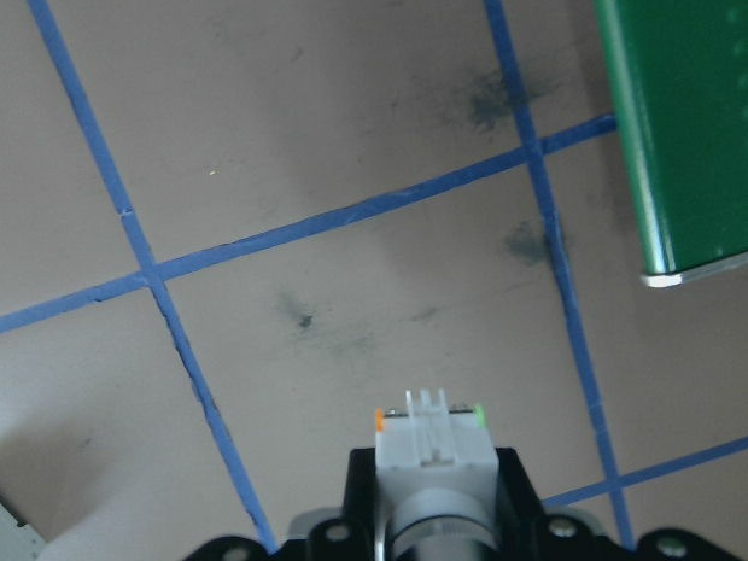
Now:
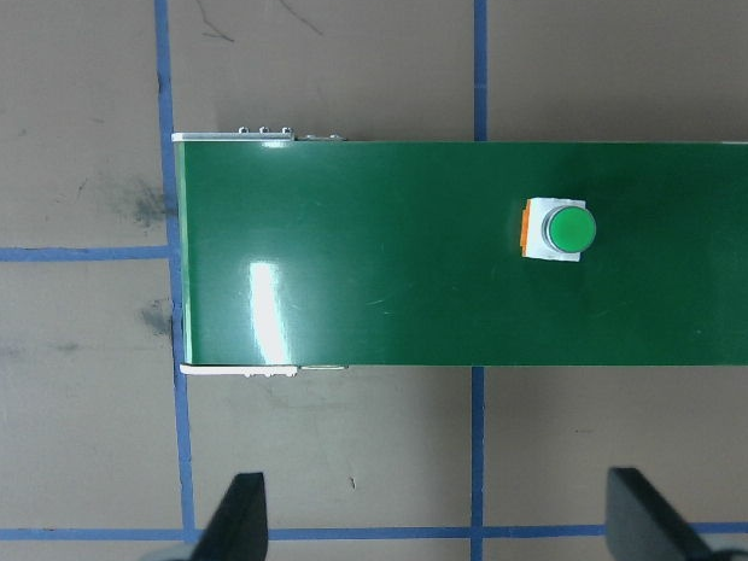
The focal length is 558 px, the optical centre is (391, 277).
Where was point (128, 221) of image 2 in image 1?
[465, 130]
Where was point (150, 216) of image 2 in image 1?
[492, 114]
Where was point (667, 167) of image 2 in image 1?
out of view
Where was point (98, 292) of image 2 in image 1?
[447, 234]
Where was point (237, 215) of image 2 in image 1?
[705, 49]
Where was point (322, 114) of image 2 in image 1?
out of view
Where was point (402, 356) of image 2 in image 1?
out of view
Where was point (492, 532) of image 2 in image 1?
out of view
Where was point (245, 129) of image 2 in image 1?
out of view
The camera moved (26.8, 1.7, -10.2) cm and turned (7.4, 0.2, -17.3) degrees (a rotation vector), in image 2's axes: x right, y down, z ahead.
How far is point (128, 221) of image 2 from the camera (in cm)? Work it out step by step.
Same point in image 1: (465, 130)
Lens distortion: small
With the camera's turn undone = (465, 130) rotated by (-7.4, -0.2, 17.3) degrees = (490, 231)
Shift in x = 490 - 128 = 362 px
Pixels from centre = 490 - 391 = 99 px
Depth = (focal length × move right - pixels from centre × move ahead) / shift = (558 × 26.8 - 99 × (-10.2)) / 362 = (14954.4 - (-1009.8)) / 362 = 15964.2 / 362 = 44.1 cm
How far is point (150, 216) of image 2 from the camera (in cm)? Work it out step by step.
Same point in image 1: (492, 114)
Lens distortion: small
With the camera's turn undone = (492, 114) rotated by (-7.4, -0.2, 17.3) degrees = (520, 225)
Shift in x = 520 - 150 = 370 px
Pixels from centre = 520 - 391 = 129 px
Depth = (focal length × move right - pixels from centre × move ahead) / shift = (558 × 26.8 - 129 × (-10.2)) / 370 = (14954.4 - (-1315.8)) / 370 = 16270.2 / 370 = 44.0 cm
